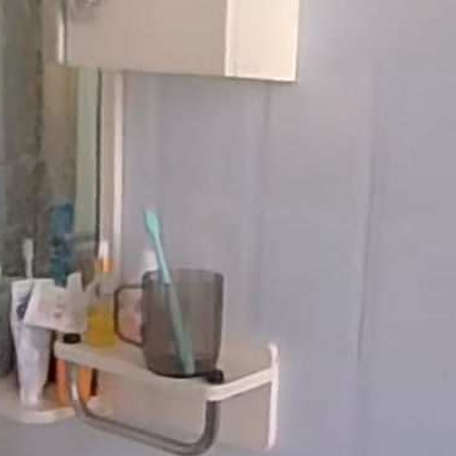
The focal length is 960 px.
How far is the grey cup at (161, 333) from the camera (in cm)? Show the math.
Opposite edges: (176, 269), (176, 379)
Real span ≈ 11.9 cm
Apparent span = 379 - 269 = 110 px
Distance from the camera = focal length · real span / apparent span = 960 · 11.9 / 110 = 103.9 cm
